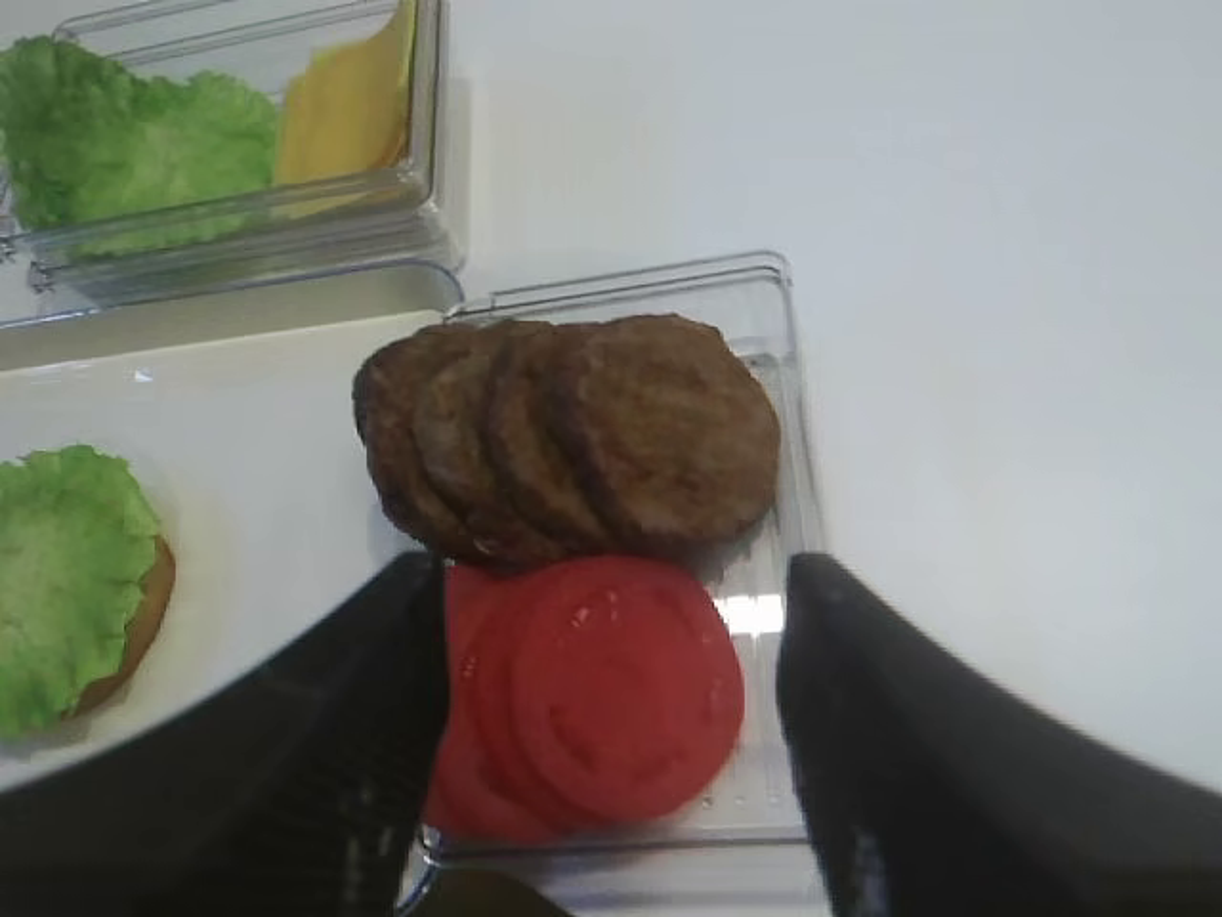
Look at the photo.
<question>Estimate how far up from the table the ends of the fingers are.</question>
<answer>I'd estimate 8.3in.</answer>
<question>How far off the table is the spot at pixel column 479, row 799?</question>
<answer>It's 2.0in up.</answer>
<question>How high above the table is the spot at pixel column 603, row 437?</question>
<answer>It's 2.5in up.</answer>
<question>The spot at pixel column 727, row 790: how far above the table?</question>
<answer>It's 0.0in up.</answer>
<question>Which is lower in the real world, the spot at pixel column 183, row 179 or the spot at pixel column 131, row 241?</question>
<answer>It's the spot at pixel column 183, row 179.</answer>
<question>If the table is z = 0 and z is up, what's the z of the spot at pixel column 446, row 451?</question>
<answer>Its height is 2.9in.</answer>
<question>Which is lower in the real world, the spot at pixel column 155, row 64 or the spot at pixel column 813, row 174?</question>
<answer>The spot at pixel column 813, row 174 is lower.</answer>
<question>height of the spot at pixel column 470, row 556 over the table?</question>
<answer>It's 1.9in up.</answer>
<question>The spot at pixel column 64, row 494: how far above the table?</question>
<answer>It's 0.9in up.</answer>
